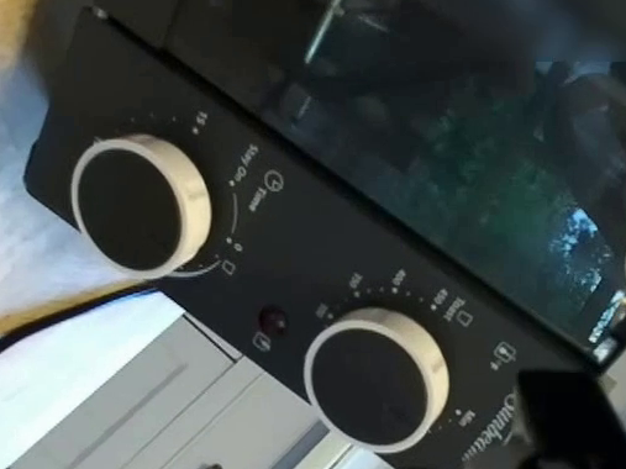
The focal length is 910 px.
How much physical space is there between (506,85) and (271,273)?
0.092 metres

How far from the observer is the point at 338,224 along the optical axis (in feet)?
0.864

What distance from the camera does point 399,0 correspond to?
24.3cm

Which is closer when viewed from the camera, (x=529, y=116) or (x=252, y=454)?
(x=529, y=116)

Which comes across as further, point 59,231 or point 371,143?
point 59,231

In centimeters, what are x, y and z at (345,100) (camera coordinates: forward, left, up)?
(25.8, -0.9, 3.7)

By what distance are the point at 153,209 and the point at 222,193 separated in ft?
0.069

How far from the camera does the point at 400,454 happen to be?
0.281 meters

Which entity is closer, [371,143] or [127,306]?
[371,143]

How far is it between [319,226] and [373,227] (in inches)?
0.67

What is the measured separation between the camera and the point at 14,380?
0.448 meters

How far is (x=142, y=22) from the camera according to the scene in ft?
0.886

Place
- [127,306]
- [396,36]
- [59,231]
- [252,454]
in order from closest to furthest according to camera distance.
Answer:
[396,36] < [59,231] < [127,306] < [252,454]

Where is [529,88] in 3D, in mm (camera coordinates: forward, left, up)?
(235, -56, 38)

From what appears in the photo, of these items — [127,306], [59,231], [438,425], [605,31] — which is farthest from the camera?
[127,306]

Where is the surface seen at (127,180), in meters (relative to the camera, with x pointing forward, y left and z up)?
(0.270, 0.053, 0.015)

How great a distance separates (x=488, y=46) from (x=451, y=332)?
81mm

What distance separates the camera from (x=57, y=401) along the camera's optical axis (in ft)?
1.644

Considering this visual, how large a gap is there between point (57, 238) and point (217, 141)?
0.148m

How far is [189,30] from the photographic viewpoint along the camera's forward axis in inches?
10.61

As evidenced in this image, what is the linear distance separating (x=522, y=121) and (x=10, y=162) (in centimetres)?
18.9

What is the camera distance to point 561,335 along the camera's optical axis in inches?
9.82

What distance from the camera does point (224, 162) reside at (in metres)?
0.273
